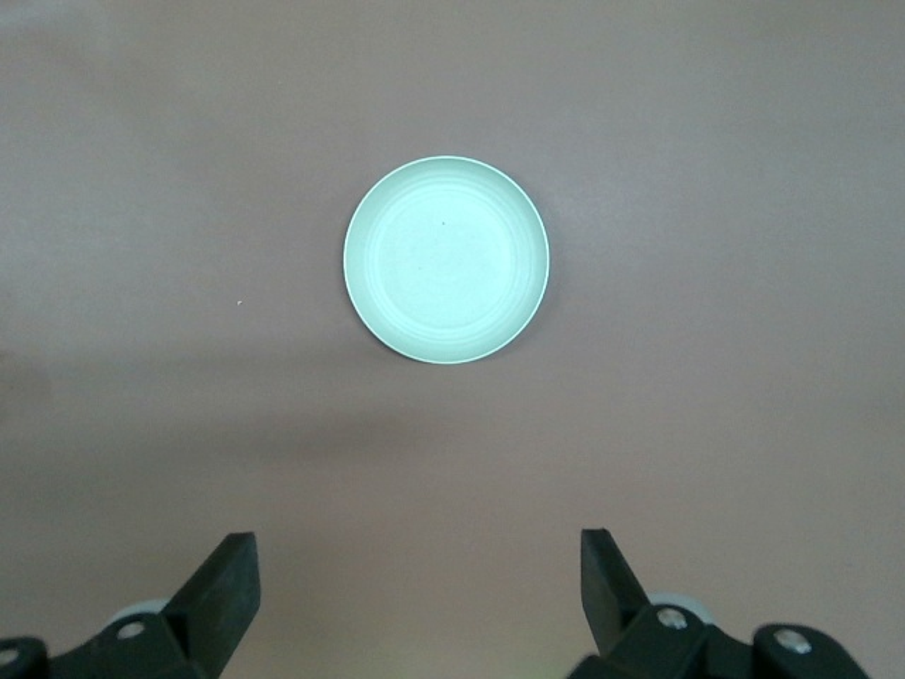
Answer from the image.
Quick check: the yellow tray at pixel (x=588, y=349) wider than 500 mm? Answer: This photo doesn't show any yellow tray.
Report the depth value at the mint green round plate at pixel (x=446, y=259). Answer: The depth is 618 mm.
